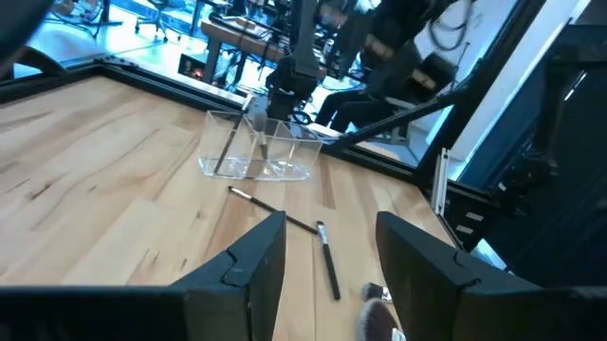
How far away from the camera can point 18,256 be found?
0.253m

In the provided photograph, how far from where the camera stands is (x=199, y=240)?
341 mm

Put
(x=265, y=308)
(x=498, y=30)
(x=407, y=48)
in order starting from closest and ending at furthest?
(x=265, y=308) → (x=407, y=48) → (x=498, y=30)

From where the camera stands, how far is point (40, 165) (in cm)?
34.7

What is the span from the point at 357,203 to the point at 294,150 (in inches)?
5.76

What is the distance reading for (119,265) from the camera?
0.279m

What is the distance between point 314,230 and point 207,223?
5.72 inches

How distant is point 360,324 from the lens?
0.321 metres

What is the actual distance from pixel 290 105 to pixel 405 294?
22.85 inches

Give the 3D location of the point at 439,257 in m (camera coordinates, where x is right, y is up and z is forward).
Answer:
(0.031, -0.020, 0.071)

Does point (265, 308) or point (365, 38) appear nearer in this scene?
point (265, 308)

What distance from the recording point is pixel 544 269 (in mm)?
1897

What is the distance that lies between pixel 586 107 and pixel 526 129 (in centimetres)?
50.4

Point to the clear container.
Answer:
(256,151)

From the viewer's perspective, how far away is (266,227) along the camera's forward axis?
0.090 metres

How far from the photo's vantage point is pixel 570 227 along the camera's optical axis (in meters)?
1.853

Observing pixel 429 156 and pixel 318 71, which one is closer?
pixel 318 71

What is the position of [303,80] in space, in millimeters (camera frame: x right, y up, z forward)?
(-3, 183, 600)
